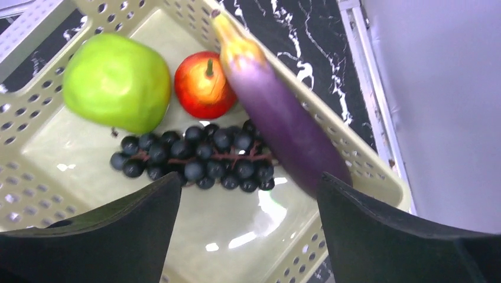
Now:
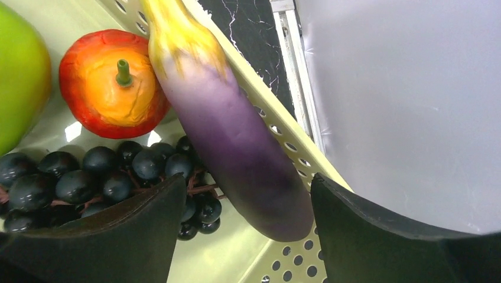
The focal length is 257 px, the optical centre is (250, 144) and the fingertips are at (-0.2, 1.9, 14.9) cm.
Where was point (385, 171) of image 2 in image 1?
[451, 135]
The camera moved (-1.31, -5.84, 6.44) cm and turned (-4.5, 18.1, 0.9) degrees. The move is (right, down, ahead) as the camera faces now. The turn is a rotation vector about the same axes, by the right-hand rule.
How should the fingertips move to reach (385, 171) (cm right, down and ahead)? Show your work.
Match in image 1: (451, 135)
Lens distortion: small
Without the rotation = (451, 135) rotated by (4.5, -18.1, -0.9) degrees = (344, 116)
Shift in y = 116 - 171 = -55 px
Pixels from centre = 116 - 144 = -28 px
Depth = (focal length · move down - pixels from centre · move ahead) / shift = (257 · (-5.84) - (-28) · 6.44) / (-55) = (-1500.88 - (-180.32)) / (-55) = -1320.56 / (-55) = 24.0 cm
Right of the camera = (x - centre x) · depth / focal length = (385 - 250) · 24.0 / 257 = 12.6 cm
Down from the camera = (y - centre y) · depth / focal length = (171 - 144) · 24.0 / 257 = 2.5 cm
From the fingertips = (right, down, depth) - fingertips = (12.6, 2.5, 24.0) - (-0.2, 1.9, 14.9) = (12.8, 0.6, 9.1) cm
Between the fingers? no
